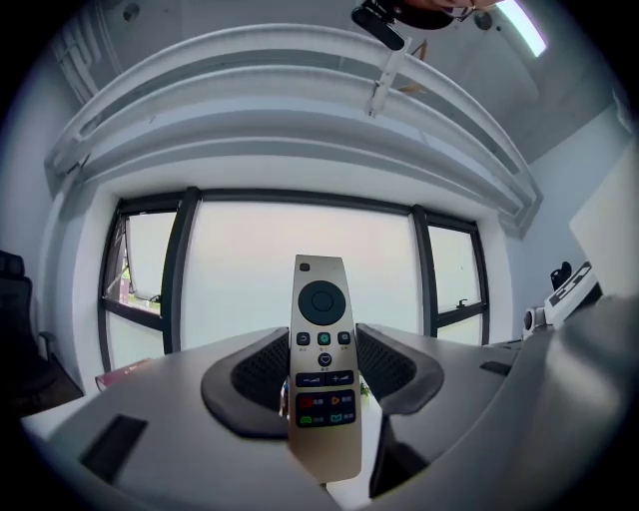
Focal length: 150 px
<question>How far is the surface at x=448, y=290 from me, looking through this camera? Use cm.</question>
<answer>100.5 centimeters</answer>
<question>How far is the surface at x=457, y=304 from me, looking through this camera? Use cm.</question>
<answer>99.9 centimeters</answer>
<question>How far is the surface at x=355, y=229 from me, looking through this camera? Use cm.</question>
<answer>100.5 centimeters</answer>
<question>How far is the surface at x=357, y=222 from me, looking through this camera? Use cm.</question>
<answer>102.1 centimeters</answer>
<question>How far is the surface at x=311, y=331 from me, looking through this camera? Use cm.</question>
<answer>8.9 centimeters</answer>
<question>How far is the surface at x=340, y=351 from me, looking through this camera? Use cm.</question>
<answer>8.6 centimeters</answer>
